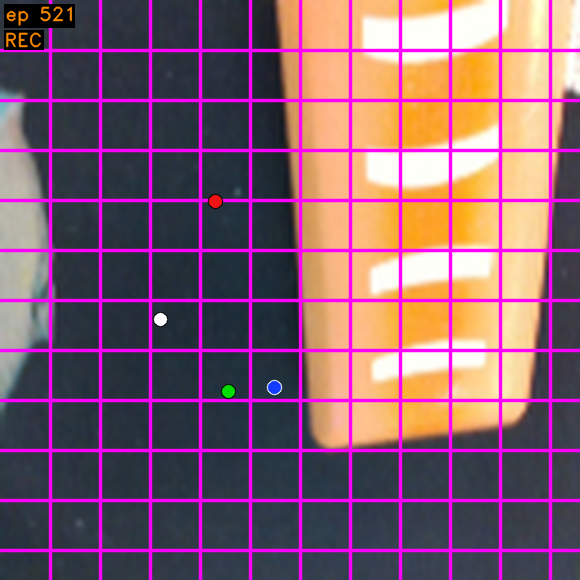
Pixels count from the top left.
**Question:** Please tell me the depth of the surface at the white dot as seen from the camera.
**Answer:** 114 millimeters.

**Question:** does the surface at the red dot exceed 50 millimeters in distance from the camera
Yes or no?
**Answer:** Yes.

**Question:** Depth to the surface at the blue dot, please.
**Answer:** 118 millimeters.

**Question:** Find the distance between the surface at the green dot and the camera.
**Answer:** 119 millimeters.

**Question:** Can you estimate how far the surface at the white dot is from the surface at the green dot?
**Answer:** 19 millimeters.

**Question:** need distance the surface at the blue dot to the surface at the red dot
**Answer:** 34 millimeters.

